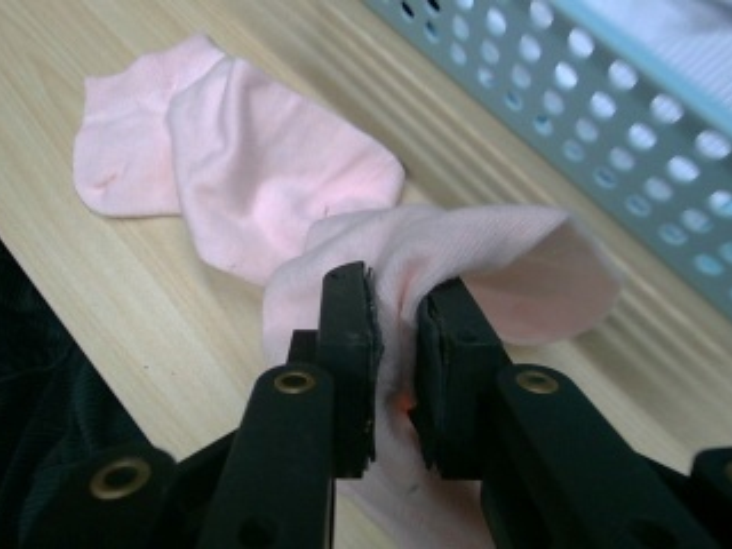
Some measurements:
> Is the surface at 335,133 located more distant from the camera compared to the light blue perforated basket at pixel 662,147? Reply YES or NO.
YES
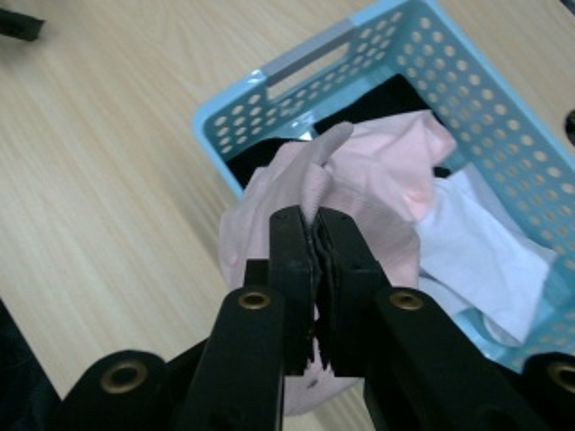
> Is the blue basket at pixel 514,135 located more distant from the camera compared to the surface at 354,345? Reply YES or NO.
YES
